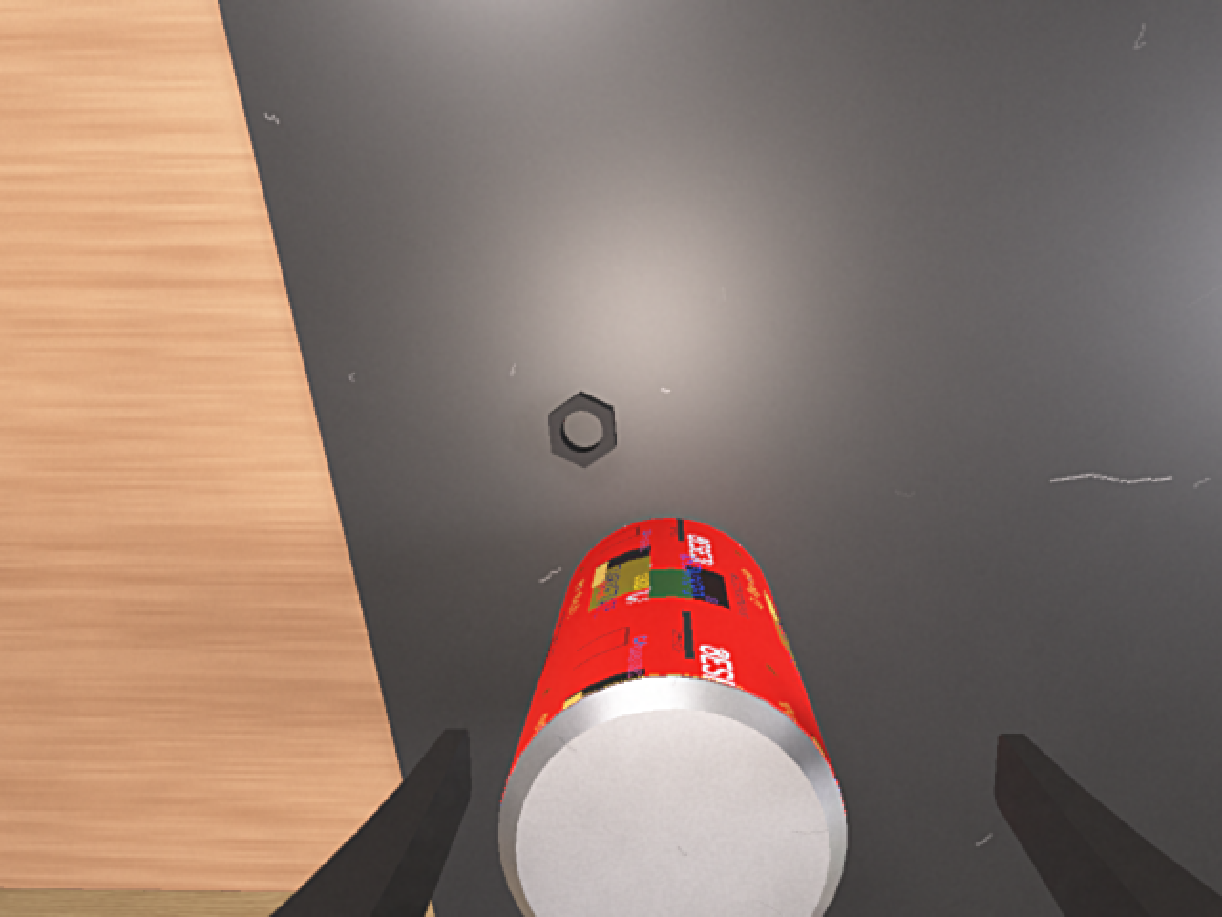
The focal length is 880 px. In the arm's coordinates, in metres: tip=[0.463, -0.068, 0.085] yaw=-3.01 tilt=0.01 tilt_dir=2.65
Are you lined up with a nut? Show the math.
Nut: pixel (569, 447)
Spot straight below the gripper: (727, 742)
Error right in the picture ≈ -0.039 m
Error up in the picture ≈ 0.033 m
Picture right, in the arm's axes = (cos(yaw), sin(yaw)) = (cos(-3.01), sin(-3.01)) = (-0.991, -0.131)
Picture up, in the arm's axes = (-sin(yaw), cos(yaw)) = (0.131, -0.991)
Move = error right · picture right + error up · picture up = -0.039 · (-0.991, -0.131) + 0.033 · (0.131, -0.991) = (0.043, -0.028) m
Target = tip + move = (0.463, -0.068) + (0.043, -0.028) = (0.506, -0.096) m
Distance to move = √(0.043² + (-0.028)²) = 0.051 m
Lined up (within 0.02 m)? 0.051 ≥ 0.02, so no
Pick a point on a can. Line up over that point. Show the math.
Can: pixel (671, 746)
Spot straight below the gripper: (727, 742)
Error right in the picture ≈ -0.010 m
Error up in the picture ≈ -0.001 m
Picture right, in the arm's axes = (cos(yaw), sin(yaw)) = (cos(-3.01), sin(-3.01)) = (-0.991, -0.131)
Picture up, in the arm's axes = (-sin(yaw), cos(yaw)) = (0.131, -0.991)
Move = error right · picture right + error up · picture up = -0.010 · (-0.991, -0.131) + (-0.001) · (0.131, -0.991) = (0.010, 0.002) m
Target = tip + move = (0.463, -0.068) + (0.010, 0.002) = (0.473, -0.066) m
Distance to move = √(0.010² + 0.002²) = 0.010 m
Lined up before the move (within 0.02 m)? 0.010 < 0.02, so yes
